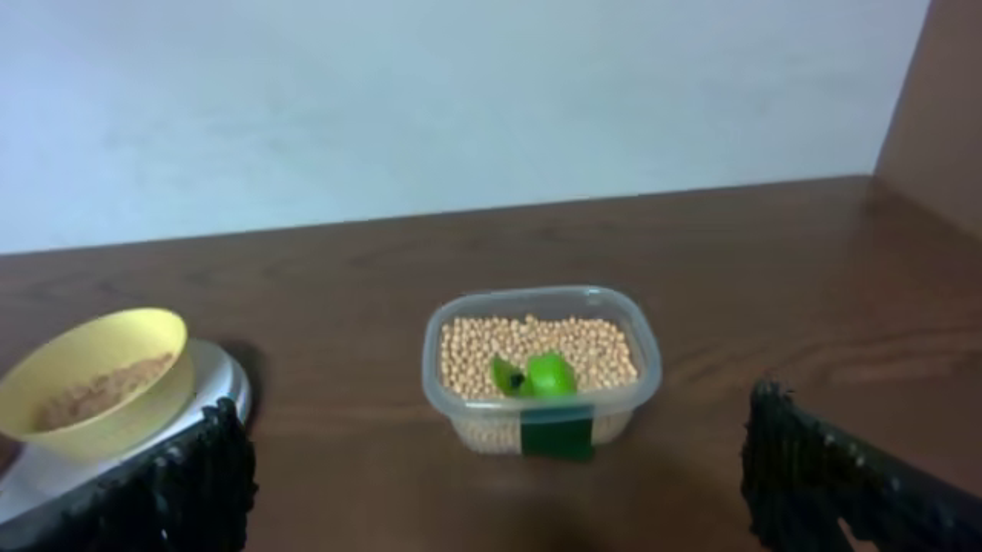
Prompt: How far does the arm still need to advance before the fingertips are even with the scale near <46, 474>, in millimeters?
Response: 176 millimeters.

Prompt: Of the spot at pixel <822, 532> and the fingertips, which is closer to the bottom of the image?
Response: The spot at pixel <822, 532>.

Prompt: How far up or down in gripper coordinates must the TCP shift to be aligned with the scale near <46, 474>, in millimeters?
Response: Down: 194 millimeters.

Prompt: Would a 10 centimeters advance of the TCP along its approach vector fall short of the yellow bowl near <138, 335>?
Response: Yes.

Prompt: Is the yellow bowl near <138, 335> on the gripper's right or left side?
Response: Left.

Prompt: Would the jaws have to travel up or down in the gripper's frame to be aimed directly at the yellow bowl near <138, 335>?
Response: Down.

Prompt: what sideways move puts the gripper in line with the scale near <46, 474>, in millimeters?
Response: Left: 302 millimeters.

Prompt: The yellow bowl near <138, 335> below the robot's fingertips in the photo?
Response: No.

